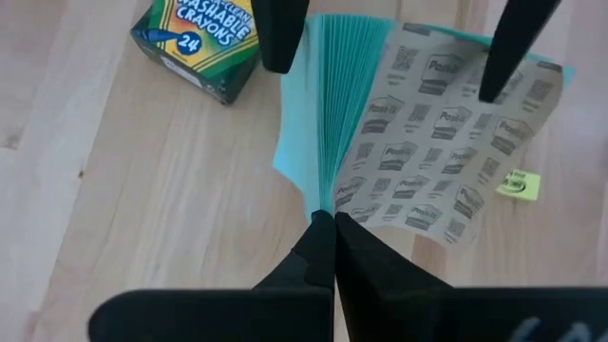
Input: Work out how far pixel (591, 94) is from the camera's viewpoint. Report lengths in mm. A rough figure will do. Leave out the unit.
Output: 240
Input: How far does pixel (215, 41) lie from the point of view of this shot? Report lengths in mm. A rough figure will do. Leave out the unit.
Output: 193
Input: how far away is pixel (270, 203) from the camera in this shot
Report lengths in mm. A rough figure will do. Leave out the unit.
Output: 214
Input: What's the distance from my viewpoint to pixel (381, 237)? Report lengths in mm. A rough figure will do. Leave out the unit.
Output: 217
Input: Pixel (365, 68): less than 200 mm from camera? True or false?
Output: true
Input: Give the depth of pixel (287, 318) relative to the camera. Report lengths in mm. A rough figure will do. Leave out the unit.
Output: 36
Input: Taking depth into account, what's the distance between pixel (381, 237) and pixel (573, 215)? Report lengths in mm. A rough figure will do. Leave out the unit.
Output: 150
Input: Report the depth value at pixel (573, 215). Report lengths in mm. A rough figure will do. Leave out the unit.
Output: 229
